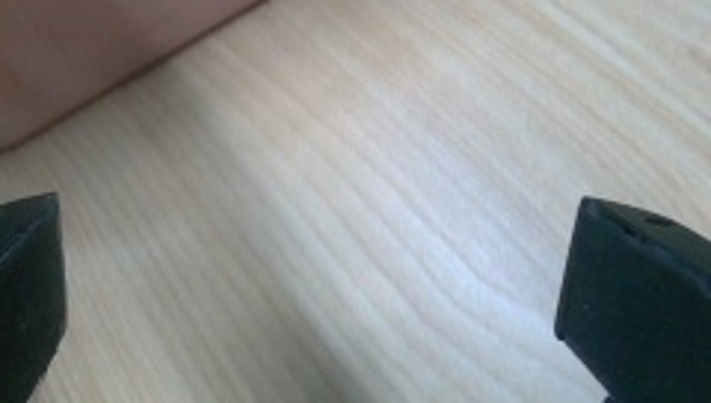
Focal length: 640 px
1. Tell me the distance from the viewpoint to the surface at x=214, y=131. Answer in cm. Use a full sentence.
The range from the camera to the surface at x=214, y=131 is 21.0 cm.
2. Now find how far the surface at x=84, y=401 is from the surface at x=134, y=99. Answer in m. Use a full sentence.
The estimated distance from the surface at x=84, y=401 to the surface at x=134, y=99 is 0.111 m.
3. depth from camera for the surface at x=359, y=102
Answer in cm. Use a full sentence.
The depth of the surface at x=359, y=102 is 21.2 cm.
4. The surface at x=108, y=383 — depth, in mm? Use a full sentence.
Seen from the camera, the surface at x=108, y=383 lies at a depth of 163 mm.
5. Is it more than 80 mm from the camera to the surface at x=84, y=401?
yes
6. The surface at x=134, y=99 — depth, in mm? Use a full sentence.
The surface at x=134, y=99 appears at a camera distance of 224 mm.
